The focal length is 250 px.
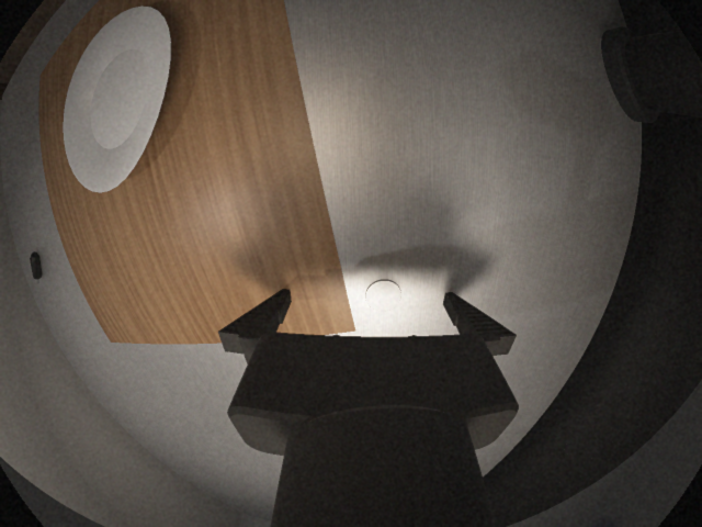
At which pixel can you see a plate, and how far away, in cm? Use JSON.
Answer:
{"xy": [129, 107], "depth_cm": 10.3}

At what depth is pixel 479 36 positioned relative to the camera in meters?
0.09

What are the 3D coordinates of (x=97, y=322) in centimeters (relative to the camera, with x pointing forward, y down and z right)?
(19.6, 7.4, -32.1)

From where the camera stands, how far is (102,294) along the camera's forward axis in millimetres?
176

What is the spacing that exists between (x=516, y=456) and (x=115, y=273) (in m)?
0.74

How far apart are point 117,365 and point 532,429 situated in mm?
724

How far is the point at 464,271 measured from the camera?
157 millimetres

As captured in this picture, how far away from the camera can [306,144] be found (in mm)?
126

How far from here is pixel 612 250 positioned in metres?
0.15

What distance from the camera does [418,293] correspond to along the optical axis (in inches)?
6.47

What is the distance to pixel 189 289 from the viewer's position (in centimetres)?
16.7

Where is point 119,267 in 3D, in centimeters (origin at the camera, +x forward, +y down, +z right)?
(16.1, 0.4, -21.2)

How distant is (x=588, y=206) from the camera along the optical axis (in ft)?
0.43
